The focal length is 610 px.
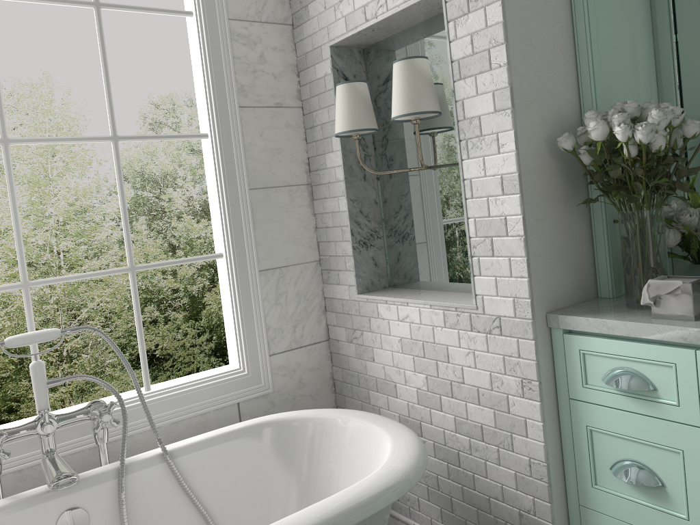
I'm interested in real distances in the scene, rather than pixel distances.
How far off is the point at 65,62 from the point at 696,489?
732cm

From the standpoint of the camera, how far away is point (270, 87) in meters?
2.76

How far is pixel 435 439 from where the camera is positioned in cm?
237

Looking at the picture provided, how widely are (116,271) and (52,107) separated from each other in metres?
5.39

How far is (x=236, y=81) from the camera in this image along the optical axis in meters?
2.66

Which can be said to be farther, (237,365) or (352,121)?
(237,365)

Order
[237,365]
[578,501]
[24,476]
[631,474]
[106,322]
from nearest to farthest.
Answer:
1. [631,474]
2. [578,501]
3. [24,476]
4. [237,365]
5. [106,322]

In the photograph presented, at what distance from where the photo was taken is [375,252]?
8.97ft

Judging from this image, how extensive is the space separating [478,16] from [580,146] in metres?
0.57

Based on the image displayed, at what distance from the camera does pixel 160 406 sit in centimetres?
244

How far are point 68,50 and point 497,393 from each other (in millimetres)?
6756

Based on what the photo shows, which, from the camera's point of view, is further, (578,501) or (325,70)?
(325,70)

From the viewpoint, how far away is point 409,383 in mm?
2462

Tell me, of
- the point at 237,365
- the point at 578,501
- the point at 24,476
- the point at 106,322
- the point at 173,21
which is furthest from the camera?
the point at 173,21

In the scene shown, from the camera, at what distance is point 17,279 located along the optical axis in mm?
6651

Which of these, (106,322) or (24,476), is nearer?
(24,476)

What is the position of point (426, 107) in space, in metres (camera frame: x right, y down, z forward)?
(0.27, -0.45, 2.10)

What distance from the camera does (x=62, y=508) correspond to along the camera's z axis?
1.96m

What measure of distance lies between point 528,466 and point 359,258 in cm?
109

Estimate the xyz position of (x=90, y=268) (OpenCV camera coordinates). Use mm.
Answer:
(-3037, 374, 7091)

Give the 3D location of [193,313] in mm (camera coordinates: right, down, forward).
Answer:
(-2020, 984, 7800)

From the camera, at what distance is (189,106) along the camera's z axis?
783cm

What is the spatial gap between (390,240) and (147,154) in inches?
219
